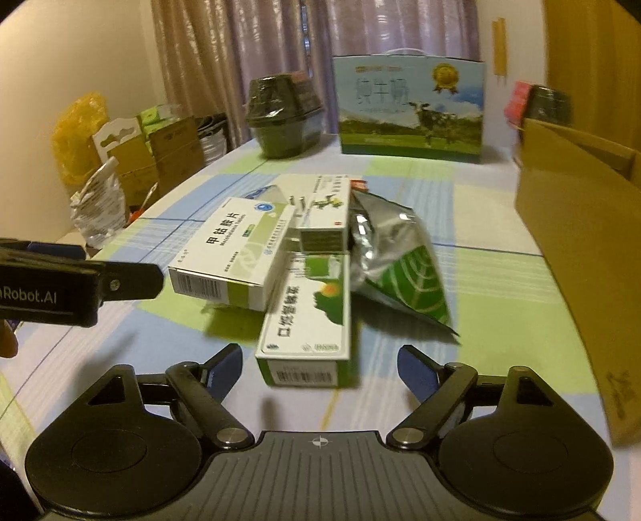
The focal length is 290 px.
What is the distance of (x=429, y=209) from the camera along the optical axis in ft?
1.17

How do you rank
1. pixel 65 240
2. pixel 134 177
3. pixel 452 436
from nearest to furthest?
pixel 452 436 < pixel 134 177 < pixel 65 240

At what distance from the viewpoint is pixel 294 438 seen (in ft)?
0.19

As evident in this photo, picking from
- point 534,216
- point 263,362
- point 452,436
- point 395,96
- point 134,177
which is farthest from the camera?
point 134,177

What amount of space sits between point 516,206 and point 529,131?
0.355 feet

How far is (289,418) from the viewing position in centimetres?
16.9

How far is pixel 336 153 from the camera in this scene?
0.56 meters

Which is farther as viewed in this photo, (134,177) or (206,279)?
(134,177)

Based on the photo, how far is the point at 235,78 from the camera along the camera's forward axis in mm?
1307

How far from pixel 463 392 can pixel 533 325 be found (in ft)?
0.60

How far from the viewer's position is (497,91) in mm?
796

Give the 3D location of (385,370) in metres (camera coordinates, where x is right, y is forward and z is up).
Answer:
(0.044, 0.189, -0.062)

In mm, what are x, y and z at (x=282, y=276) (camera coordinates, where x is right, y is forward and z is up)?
(-28, 229, 1)

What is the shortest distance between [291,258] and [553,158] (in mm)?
278

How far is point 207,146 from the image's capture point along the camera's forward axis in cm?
135.0

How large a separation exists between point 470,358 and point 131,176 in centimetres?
129.5

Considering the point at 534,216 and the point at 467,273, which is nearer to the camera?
the point at 467,273

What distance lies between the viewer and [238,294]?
0.633 ft

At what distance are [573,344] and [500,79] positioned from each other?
3.393ft

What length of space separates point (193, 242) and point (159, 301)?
100 mm

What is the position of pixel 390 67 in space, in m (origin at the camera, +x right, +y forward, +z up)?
(0.121, 0.414, 0.362)

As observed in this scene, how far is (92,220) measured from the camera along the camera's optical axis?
35.13 inches

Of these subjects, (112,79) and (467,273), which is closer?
(467,273)
